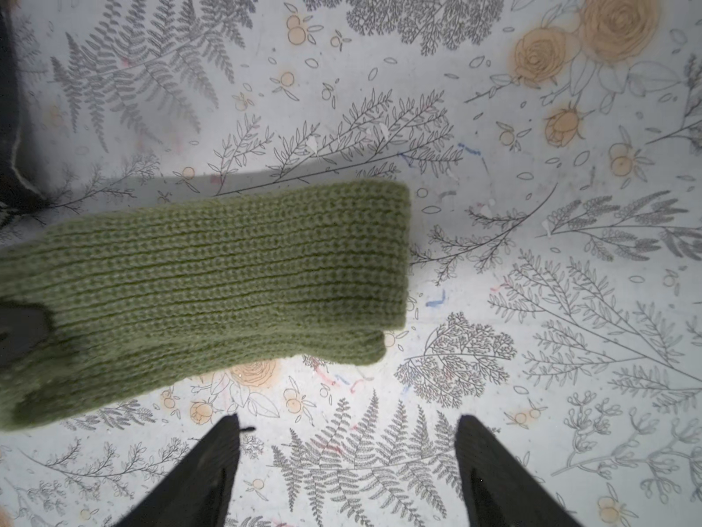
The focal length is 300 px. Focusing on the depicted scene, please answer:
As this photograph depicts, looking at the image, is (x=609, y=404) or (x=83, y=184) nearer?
(x=609, y=404)

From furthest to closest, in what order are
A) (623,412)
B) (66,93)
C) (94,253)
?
1. (66,93)
2. (623,412)
3. (94,253)

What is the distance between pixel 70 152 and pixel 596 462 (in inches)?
16.08

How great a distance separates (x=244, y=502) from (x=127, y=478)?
100 millimetres

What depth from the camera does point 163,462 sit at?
230 mm

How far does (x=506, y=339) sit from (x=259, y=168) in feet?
0.622

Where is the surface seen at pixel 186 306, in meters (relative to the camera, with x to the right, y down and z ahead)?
(-0.095, 0.023, 0.169)

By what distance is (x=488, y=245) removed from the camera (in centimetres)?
18.3

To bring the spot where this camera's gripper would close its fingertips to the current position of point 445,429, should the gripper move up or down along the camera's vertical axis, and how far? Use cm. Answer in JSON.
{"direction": "down", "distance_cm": 5.3}

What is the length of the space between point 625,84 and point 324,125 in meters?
0.171

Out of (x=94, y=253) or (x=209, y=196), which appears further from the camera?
(x=209, y=196)

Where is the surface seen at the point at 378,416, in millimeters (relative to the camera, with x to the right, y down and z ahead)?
(19, 98, 204)

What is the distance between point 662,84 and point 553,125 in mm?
56

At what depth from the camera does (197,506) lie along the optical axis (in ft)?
0.233

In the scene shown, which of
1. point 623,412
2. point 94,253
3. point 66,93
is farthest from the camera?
point 66,93

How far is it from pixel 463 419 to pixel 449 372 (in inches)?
3.79

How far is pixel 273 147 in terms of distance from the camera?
0.632ft

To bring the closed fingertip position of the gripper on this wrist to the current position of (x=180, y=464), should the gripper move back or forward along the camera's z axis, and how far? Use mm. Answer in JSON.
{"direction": "back", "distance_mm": 23}

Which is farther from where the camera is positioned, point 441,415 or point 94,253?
point 441,415

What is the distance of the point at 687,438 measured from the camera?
18.1cm

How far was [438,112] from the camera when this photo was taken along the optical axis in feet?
0.584

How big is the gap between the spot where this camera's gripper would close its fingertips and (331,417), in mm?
125

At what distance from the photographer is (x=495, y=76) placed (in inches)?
6.78

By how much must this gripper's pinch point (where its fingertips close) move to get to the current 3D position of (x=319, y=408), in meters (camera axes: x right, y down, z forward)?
(-0.022, 0.045, 0.114)

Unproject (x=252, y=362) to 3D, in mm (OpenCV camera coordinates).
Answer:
(-68, 64, 203)

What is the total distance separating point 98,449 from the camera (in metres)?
0.237

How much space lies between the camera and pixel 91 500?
24.4 cm
